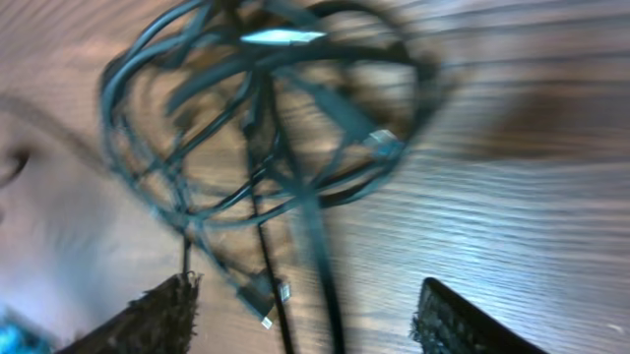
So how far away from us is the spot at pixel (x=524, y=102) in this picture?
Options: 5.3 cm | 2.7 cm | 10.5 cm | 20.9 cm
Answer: 10.5 cm
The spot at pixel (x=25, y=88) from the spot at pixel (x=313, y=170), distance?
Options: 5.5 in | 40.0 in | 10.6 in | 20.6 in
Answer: 10.6 in
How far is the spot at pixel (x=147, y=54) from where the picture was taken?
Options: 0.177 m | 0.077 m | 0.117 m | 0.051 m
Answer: 0.177 m
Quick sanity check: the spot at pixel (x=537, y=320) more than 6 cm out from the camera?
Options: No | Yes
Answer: Yes
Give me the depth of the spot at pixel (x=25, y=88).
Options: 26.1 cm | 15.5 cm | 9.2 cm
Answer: 26.1 cm
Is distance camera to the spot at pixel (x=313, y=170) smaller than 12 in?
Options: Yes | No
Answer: Yes
